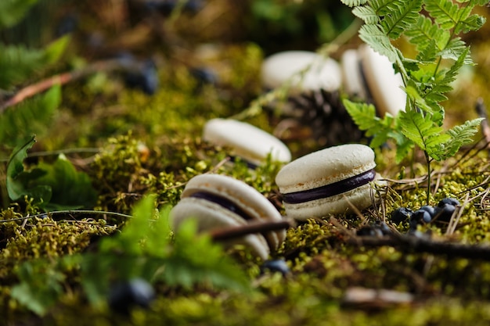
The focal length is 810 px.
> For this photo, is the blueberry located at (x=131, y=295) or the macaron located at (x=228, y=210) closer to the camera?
The blueberry.
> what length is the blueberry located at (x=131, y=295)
0.6 in.
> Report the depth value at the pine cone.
17.0 in.
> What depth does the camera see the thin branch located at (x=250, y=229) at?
11.3 in.
